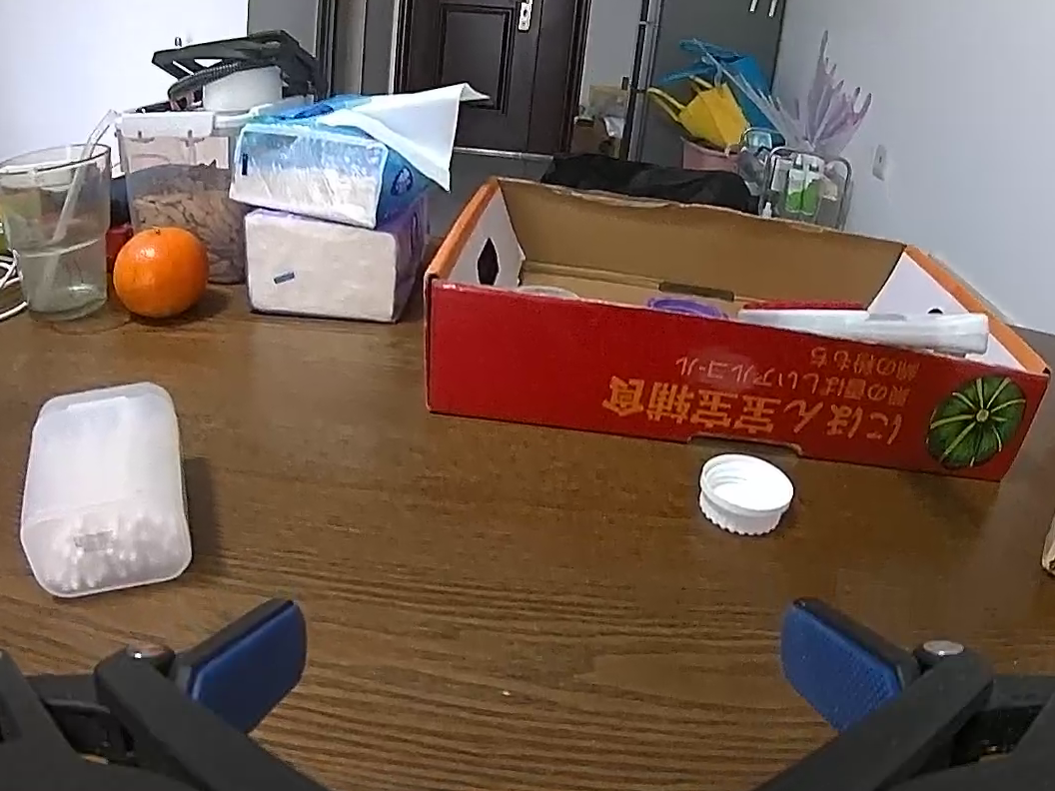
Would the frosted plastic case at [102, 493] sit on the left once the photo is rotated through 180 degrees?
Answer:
no
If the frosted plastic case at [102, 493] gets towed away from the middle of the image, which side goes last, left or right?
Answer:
right
